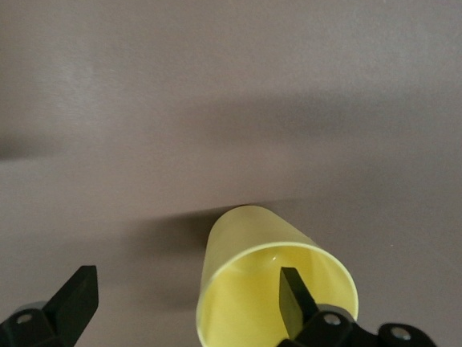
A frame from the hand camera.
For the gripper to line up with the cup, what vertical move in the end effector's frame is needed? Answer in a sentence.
The TCP, moving up or down in the tool frame to center on the cup, needs to go 1.1 in up.

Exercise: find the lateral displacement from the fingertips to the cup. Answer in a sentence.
The lateral move that lines the hand up with the cup is 1.2 in to the right.

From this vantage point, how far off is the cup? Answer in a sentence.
From the lens, the cup is about 5.8 in away.

